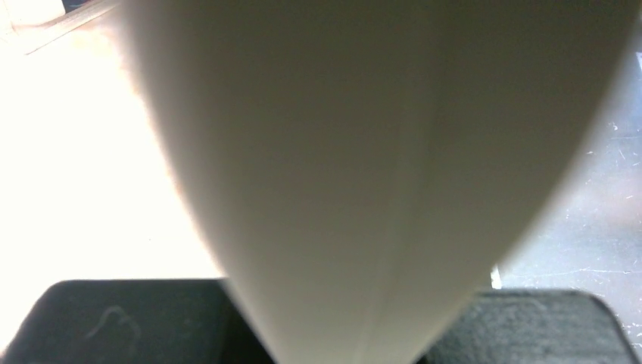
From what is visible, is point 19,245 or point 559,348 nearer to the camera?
point 559,348

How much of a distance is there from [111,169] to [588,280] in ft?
1.832

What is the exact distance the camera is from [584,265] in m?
0.405

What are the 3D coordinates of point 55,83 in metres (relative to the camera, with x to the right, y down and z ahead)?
(-0.276, -0.100, 0.330)

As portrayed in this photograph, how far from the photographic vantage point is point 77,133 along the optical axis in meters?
0.322

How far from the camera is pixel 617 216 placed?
439 millimetres

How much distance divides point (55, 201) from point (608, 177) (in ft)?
2.188

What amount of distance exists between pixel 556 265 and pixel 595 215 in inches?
4.00

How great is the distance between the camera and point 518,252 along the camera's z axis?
39.1 cm

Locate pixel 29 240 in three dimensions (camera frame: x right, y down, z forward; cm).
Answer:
(-26.4, 5.2, 28.8)

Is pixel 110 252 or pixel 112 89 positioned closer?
pixel 110 252

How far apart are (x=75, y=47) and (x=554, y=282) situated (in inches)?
23.79

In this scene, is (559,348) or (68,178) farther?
(68,178)

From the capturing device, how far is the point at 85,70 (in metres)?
0.341

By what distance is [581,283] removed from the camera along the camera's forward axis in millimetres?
396

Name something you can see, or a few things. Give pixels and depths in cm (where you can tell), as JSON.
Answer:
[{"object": "phone", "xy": [378, 167]}, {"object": "bench", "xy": [68, 151], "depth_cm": 31.5}]

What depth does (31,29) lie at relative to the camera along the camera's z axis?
32.1 centimetres

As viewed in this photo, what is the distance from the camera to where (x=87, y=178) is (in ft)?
1.025
